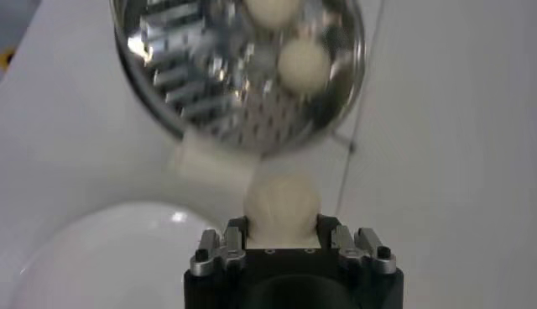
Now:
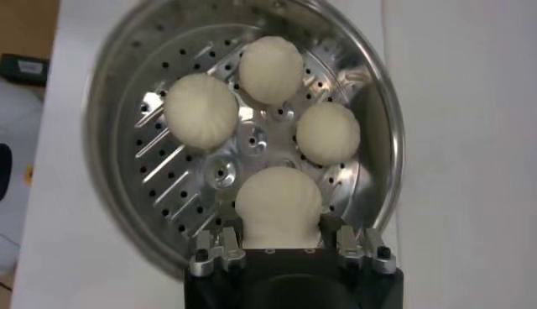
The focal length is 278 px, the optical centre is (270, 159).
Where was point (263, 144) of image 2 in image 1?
[251, 53]
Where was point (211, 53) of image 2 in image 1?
out of view
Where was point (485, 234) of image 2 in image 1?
[409, 222]
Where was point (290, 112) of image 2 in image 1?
[279, 38]
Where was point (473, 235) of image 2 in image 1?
[399, 219]
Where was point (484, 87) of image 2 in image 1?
[442, 105]
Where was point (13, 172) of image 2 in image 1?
out of view
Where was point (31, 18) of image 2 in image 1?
out of view
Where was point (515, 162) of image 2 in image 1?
[449, 173]
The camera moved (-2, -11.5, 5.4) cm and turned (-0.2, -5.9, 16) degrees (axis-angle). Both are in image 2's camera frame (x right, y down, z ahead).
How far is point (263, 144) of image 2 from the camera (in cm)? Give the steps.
In image 1: (251, 53)
Lens distortion: small
With the camera's turn undone = (251, 53) rotated by (0.2, 5.9, -16) degrees = (251, 58)
Shift in y = 58 - 144 = -86 px
Pixels from centre = 58 - 159 = -101 px
Depth = (focal length * move down - pixels from centre * move ahead) / shift = (278 * (-11.5) - (-101) * 5.4) / (-86) = (-3197 - (-545.4)) / (-86) = -2651.6 / (-86) = 30.8 cm
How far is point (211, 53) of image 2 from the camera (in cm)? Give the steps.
In image 1: out of view, so can't triangulate
Depth ~ 32.1 cm
